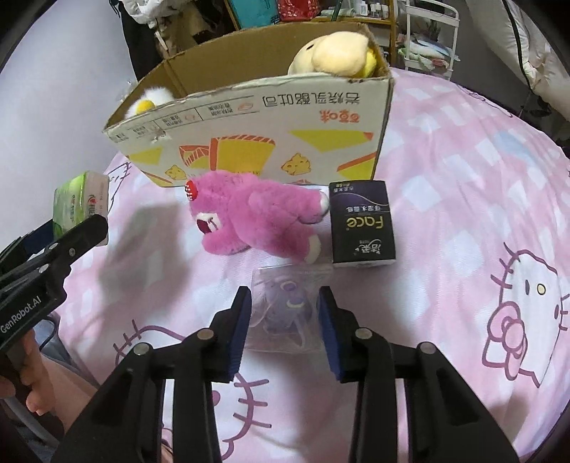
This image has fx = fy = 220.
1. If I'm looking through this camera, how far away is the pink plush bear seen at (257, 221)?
approx. 0.146 m
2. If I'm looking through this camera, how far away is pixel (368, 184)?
approx. 0.158 m
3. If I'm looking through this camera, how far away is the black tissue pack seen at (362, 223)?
approx. 0.149 m
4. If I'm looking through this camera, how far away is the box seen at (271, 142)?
approx. 0.151 m
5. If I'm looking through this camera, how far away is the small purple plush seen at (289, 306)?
approx. 0.135 m
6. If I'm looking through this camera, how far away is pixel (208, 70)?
approx. 0.210 m
